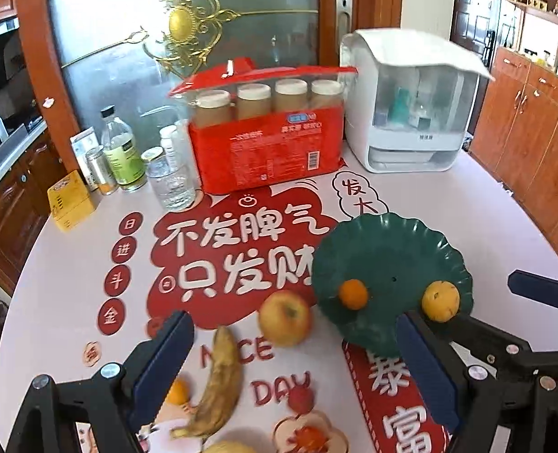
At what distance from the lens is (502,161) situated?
155.3 centimetres

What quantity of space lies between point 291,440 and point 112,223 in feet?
1.65

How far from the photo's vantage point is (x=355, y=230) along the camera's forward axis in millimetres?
423

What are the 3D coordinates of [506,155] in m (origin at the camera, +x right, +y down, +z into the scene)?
(1.669, -0.556, 1.502)

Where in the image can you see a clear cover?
(411,105)

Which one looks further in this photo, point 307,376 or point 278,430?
point 307,376

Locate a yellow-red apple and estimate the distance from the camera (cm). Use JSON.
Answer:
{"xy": [285, 318], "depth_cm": 29.1}

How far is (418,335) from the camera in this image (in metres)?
0.09

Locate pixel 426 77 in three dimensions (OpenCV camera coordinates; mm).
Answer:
(273, -287, 417)

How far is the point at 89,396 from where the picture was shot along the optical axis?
5.5 centimetres

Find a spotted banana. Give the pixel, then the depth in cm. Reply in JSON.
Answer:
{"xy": [217, 385], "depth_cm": 25.9}

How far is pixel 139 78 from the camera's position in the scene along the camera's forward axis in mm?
510

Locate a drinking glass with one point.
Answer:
(171, 181)

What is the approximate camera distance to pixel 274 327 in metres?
0.29

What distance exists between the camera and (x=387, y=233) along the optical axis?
0.42 meters

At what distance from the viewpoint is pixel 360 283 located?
0.33m

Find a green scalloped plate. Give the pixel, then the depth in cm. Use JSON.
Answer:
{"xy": [388, 249], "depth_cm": 40.5}

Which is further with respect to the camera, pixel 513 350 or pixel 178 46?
pixel 178 46

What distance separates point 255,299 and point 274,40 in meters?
0.53

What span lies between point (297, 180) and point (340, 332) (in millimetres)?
335

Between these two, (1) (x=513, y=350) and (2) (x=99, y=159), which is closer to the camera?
(1) (x=513, y=350)

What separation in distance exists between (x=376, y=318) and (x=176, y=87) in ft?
1.53

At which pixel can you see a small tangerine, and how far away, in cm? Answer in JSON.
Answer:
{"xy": [178, 392], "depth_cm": 26.0}
